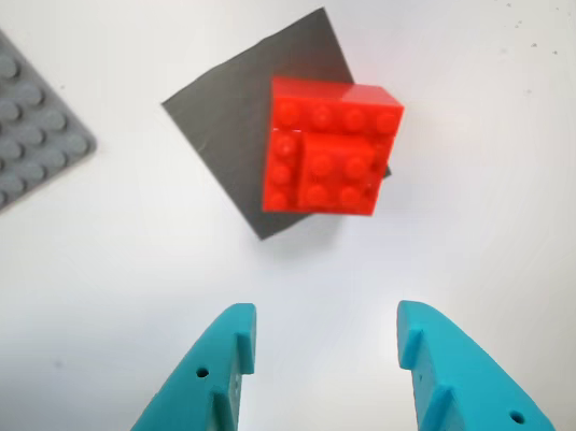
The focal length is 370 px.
The camera is separated from the red brick at pixel [331, 145] by 3 inches.
From the viewpoint of this photo, the point at [176, 125] is 4 inches away.
Comparing the point at [570, 327] and the point at [270, 88], the more distant object is the point at [570, 327].
Along the camera's viewing axis, the point at [141, 203] is 4 inches out.
